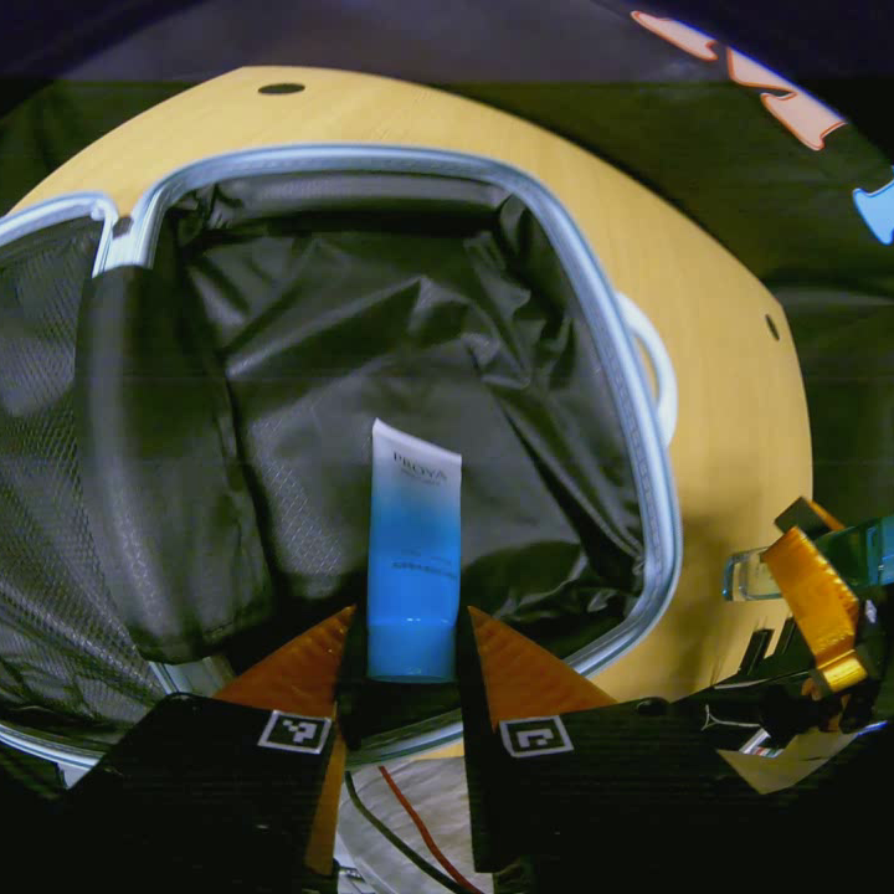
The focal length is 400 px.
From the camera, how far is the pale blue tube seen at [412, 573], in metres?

About 0.138 m

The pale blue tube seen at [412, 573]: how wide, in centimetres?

About 3.5 cm

